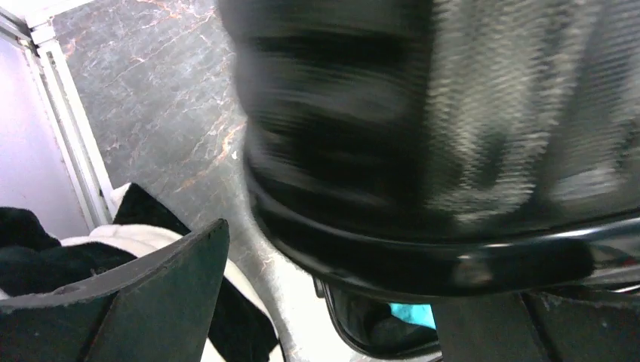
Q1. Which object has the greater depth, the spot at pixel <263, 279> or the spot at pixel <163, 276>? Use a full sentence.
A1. Of the spot at pixel <263, 279> and the spot at pixel <163, 276>, the one with the larger depth is the spot at pixel <263, 279>.

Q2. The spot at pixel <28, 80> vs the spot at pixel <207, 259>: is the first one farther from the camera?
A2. Yes.

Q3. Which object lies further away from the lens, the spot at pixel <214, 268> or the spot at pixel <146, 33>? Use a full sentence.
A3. Between the spot at pixel <214, 268> and the spot at pixel <146, 33>, the greater distance from the camera belongs to the spot at pixel <146, 33>.

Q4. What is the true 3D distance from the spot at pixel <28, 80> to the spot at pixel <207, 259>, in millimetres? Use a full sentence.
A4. The spot at pixel <28, 80> and the spot at pixel <207, 259> are 605 millimeters apart.

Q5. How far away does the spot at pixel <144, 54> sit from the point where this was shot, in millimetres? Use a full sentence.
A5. From where the picture was taken, the spot at pixel <144, 54> is about 501 millimeters away.

